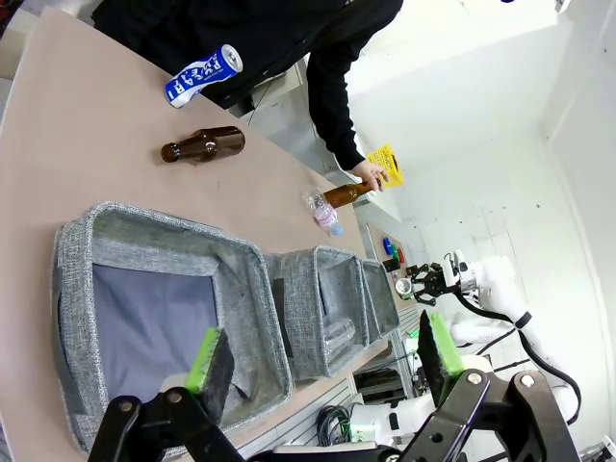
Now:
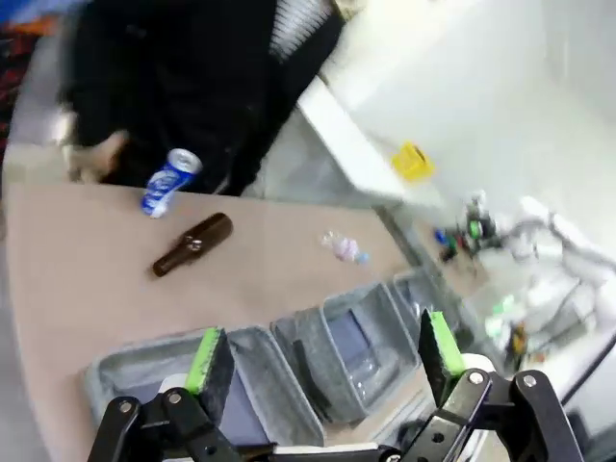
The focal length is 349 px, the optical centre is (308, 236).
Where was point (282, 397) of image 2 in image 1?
[252, 332]
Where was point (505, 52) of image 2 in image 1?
[509, 104]
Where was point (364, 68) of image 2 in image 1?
[376, 66]
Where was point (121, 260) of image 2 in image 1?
[131, 130]
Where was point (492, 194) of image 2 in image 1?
[445, 227]
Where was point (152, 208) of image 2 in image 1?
[176, 94]
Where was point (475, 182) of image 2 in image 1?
[433, 210]
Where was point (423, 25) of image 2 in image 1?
[448, 49]
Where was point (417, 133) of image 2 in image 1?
[397, 144]
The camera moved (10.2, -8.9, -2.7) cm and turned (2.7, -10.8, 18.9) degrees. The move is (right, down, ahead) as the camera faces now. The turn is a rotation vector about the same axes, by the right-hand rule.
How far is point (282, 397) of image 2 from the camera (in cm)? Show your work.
In image 1: (252, 332)
Lens distortion: too large to triangulate
Estimated depth ~ 50.4 cm
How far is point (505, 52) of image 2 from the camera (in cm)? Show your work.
In image 1: (509, 104)
Lens distortion: too large to triangulate
Estimated depth ~ 234.9 cm
